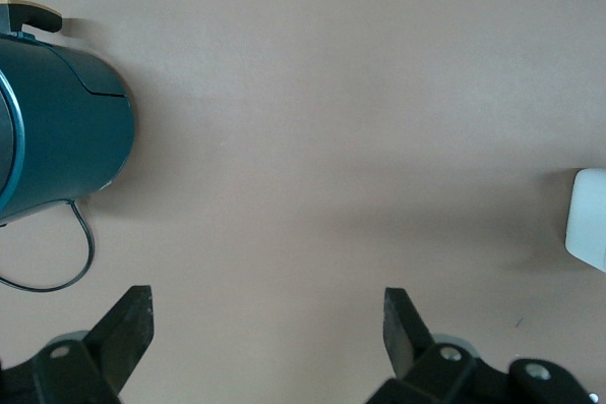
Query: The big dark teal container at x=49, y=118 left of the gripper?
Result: yes
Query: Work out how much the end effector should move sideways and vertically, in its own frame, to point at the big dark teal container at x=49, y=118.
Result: 246mm to the left / 88mm up
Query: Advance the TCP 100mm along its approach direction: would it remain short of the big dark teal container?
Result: yes
